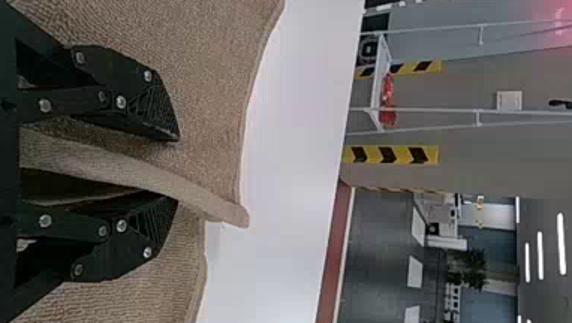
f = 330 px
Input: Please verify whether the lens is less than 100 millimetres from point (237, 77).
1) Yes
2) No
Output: 2) No
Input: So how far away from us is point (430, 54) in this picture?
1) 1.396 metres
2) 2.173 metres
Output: 2) 2.173 metres
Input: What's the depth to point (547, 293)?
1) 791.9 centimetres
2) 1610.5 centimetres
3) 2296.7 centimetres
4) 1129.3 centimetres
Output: 1) 791.9 centimetres
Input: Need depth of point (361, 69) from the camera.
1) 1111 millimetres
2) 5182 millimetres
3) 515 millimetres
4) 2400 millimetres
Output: 4) 2400 millimetres
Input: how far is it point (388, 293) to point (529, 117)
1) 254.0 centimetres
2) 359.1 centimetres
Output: 2) 359.1 centimetres
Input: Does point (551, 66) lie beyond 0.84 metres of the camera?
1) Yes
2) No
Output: 1) Yes
